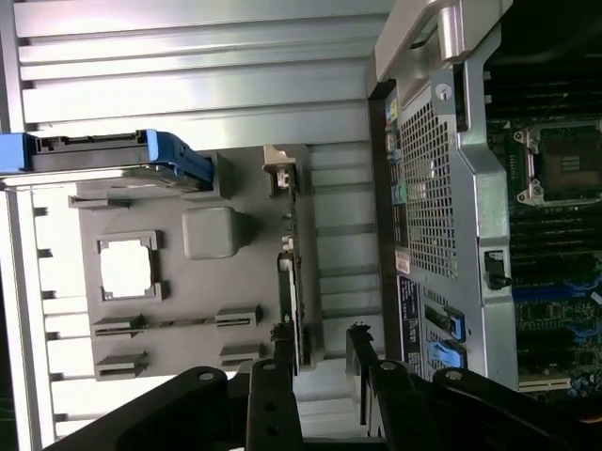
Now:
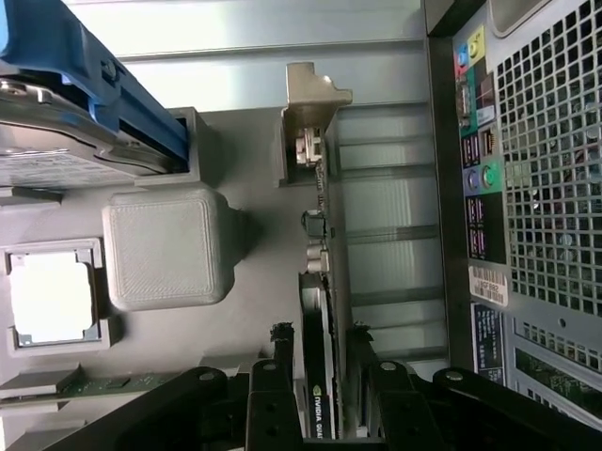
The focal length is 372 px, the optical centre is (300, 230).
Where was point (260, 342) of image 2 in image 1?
[256, 300]
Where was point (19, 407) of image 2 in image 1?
[107, 335]
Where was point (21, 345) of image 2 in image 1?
[106, 298]
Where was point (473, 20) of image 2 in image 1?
[392, 93]
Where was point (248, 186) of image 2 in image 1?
[250, 197]
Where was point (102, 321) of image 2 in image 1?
[156, 284]
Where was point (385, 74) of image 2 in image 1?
[342, 122]
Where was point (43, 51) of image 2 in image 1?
[165, 155]
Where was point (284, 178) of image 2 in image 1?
[271, 194]
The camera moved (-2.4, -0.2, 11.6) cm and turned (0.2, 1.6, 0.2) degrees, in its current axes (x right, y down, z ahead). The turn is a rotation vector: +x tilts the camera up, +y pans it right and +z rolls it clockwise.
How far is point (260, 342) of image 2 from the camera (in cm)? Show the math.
In image 1: (256, 300)
Lens distortion: small
Corrected for the turn = (256, 300) rotated by (-0.2, -1.6, -0.2) degrees = (246, 302)
Shift in y = 302 − 342 = -40 px
Pixels from centre = 302 − 230 = 72 px
Depth = (focal length × move down − pixels from centre × move ahead) / shift = (372 × (-0.2) − 72 × 11.6) / (-40) = (-74.4 − 835.2) / (-40) = -909.6 / (-40) = 22.7 cm
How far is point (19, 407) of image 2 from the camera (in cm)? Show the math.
In image 1: (107, 335)
Lens distortion: small
Corrected for the turn = (107, 335) rotated by (-0.2, -1.6, -0.2) degrees = (94, 339)
Shift in x = 94 − 19 = 75 px
Pixels from centre = 94 − 300 = -206 px
Depth = (focal length × move right − pixels from centre × move ahead) / shift = (372 × (-2.4) − (-206) × 11.6) / 75 = (-892.8 − (-2389.6)) / 75 = 1496.8 / 75 = 20.0 cm
